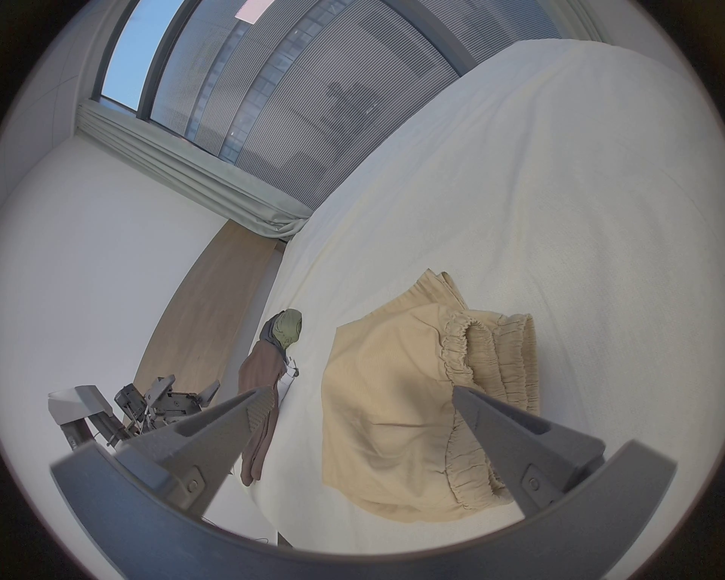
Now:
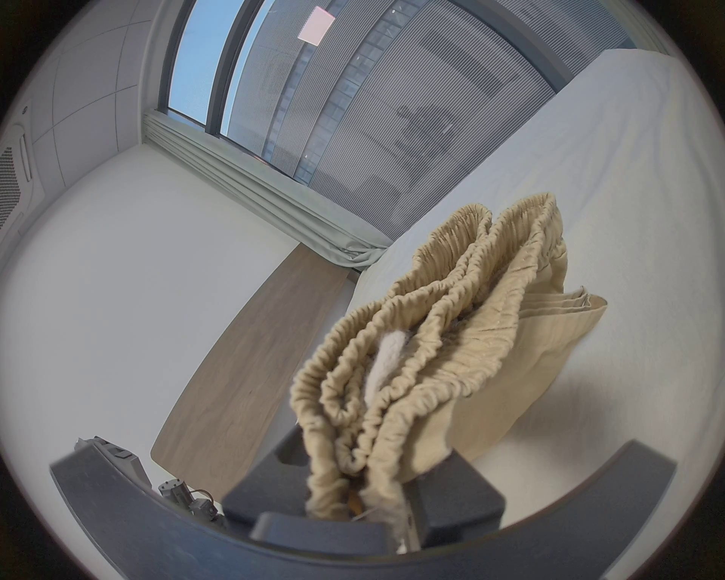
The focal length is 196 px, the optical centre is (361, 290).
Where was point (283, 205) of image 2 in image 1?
[212, 184]
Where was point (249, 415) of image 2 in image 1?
[201, 379]
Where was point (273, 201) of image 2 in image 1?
[202, 180]
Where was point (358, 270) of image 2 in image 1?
[284, 240]
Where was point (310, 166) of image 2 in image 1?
[236, 144]
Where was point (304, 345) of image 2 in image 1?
[241, 309]
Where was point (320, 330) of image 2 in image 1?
[253, 296]
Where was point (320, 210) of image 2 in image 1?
[247, 187]
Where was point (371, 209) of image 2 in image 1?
[294, 184]
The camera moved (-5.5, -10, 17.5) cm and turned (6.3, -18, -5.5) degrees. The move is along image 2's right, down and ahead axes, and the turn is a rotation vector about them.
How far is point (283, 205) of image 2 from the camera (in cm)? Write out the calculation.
Same point in image 1: (212, 184)
Lens distortion: too large to triangulate
Depth by eye: about 108.7 cm
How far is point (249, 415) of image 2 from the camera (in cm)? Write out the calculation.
Same point in image 1: (201, 379)
Lens distortion: too large to triangulate
Depth by eye: about 68.0 cm
